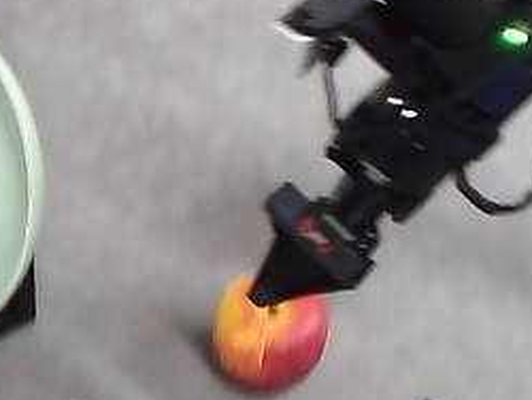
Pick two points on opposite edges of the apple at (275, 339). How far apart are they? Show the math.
True size ≈ 7.0 cm
Edges: (213, 320), (321, 353)
Size in pixels = √((321 − 213)² + (353 − 320)²) = 113 px
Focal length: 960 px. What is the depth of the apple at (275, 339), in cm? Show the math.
Depth = focal length × true size ÷ size in pixels = 960 × 7.0 ÷ 113 = 59.5 cm
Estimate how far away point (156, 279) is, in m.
0.689
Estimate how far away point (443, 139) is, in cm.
47.7
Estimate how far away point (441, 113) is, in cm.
47.0
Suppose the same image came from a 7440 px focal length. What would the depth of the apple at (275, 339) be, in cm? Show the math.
Depth = focal length × true size ÷ size in pixels = 7440 × 7.0 ÷ 113 = 460.9 cm
